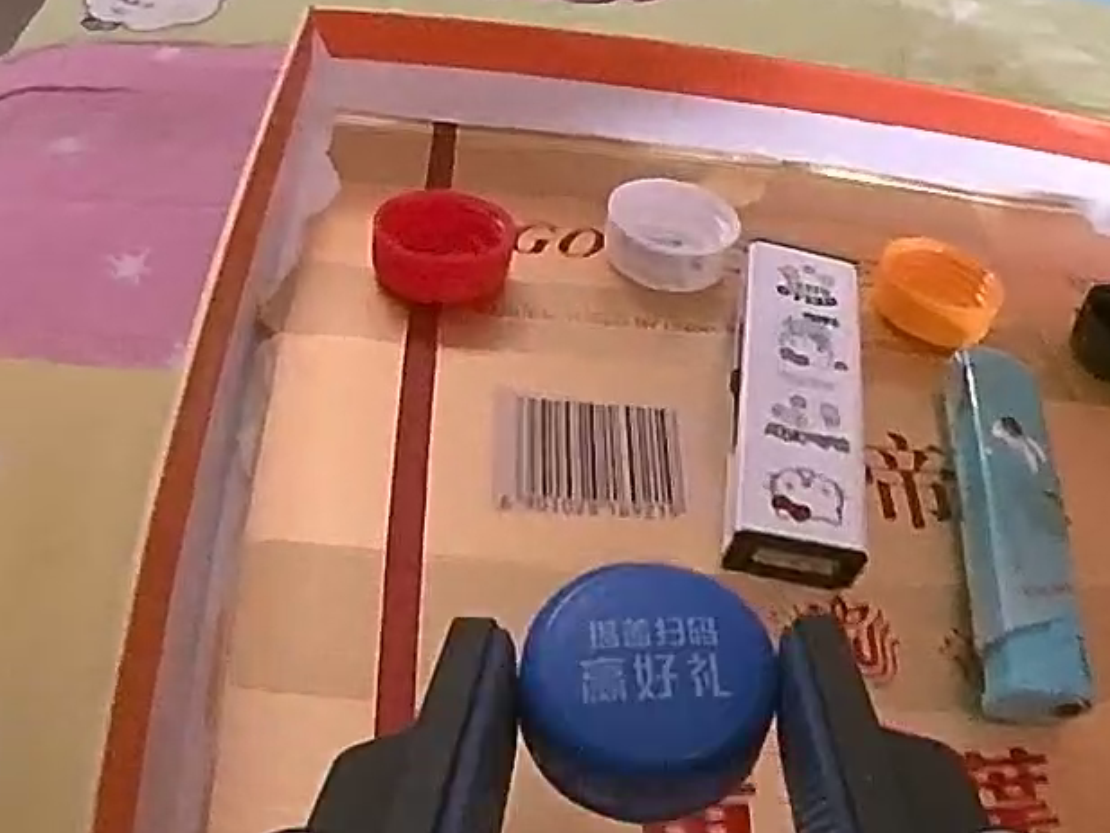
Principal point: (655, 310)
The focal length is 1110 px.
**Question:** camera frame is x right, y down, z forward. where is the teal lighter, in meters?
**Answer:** [0.068, 0.033, 0.199]

